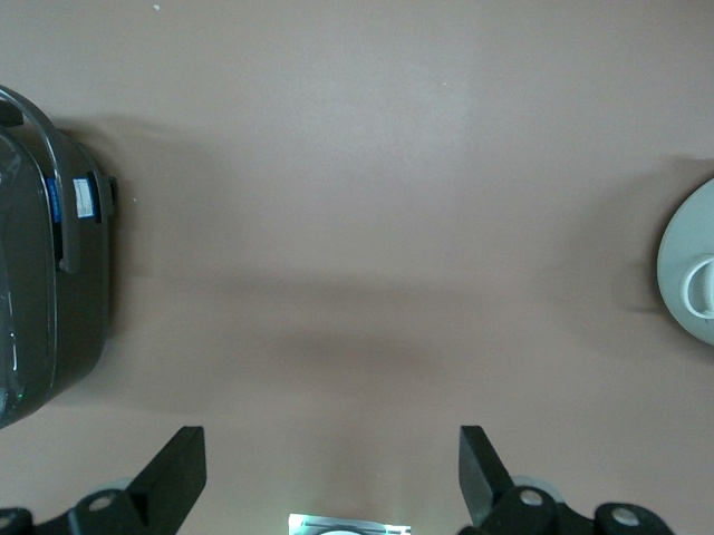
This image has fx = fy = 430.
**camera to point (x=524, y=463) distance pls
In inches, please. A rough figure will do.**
26in

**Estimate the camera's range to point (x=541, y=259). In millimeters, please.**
589mm

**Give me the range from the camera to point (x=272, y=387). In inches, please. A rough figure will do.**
25in

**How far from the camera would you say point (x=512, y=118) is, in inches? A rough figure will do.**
22in

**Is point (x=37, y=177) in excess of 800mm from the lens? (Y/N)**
N

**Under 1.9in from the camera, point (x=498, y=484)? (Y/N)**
N

